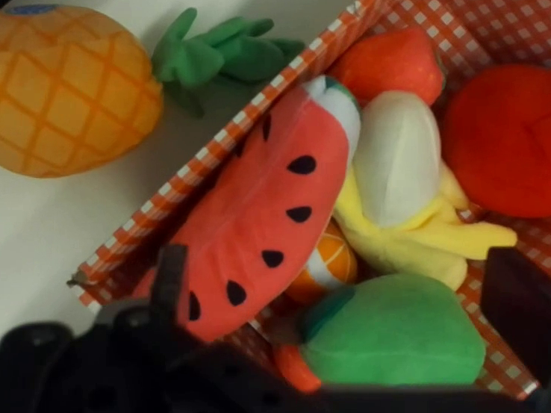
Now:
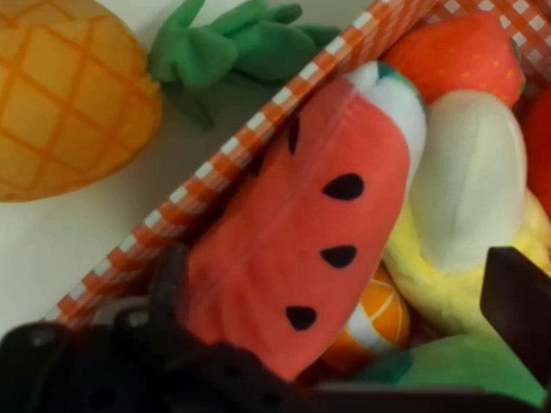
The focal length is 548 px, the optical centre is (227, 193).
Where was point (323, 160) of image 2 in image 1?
[287, 146]
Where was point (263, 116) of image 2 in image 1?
[244, 113]
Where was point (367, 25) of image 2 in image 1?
[319, 47]
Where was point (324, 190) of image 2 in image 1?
[288, 167]
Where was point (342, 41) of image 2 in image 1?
[301, 59]
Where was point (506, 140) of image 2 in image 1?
[423, 129]
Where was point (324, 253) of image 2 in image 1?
[288, 212]
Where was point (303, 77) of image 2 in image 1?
[273, 85]
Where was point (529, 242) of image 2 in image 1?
[442, 204]
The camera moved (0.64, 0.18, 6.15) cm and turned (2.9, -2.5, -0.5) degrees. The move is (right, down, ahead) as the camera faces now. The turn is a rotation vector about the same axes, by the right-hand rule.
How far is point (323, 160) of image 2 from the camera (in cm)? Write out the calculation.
In image 1: (287, 146)
Lens distortion: small
Without the rotation = (287, 146) rotated by (-2.9, 2.5, 0.5) degrees = (311, 174)
Shift in y = 174 - 160 = 14 px
Pixels from centre = 174 - 193 = -19 px
Depth = (focal length * move down - pixels from centre * move ahead) / shift = (548 * 0.18 - (-19) * 6.15) / 14 = (98.64 - (-116.85)) / 14 = 215.49 / 14 = 15.4 cm
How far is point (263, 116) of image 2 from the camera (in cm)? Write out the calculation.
In image 1: (244, 113)
Lens distortion: small
Without the rotation = (244, 113) rotated by (-2.9, 2.5, 0.5) degrees = (268, 141)
Shift in y = 141 - 116 = 25 px
Pixels from centre = 141 - 193 = -52 px
Depth = (focal length * move down - pixels from centre * move ahead) / shift = (548 * 0.18 - (-52) * 6.15) / 25 = (98.64 - (-319.8)) / 25 = 418.44 / 25 = 16.7 cm
